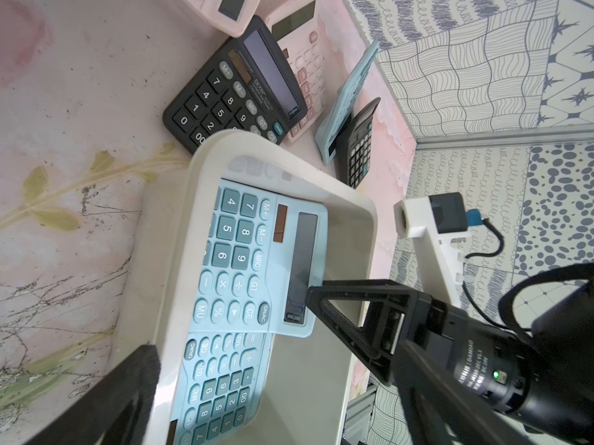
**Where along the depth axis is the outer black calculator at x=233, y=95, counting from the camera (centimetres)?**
The outer black calculator at x=233, y=95 sits about 25.7 centimetres away.

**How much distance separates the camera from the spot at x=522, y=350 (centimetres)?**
The depth is 19.7 centimetres.

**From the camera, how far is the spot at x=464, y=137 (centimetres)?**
Estimated at 79.0 centimetres.

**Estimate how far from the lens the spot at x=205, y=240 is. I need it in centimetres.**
The spot at x=205, y=240 sits about 11.9 centimetres away.

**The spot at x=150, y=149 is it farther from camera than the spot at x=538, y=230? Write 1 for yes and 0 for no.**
0

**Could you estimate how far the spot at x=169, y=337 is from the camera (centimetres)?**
I'd estimate 11.1 centimetres.

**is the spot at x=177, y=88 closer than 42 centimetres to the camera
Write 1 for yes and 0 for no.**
1

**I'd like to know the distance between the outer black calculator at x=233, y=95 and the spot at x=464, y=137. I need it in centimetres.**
~78.7 centimetres

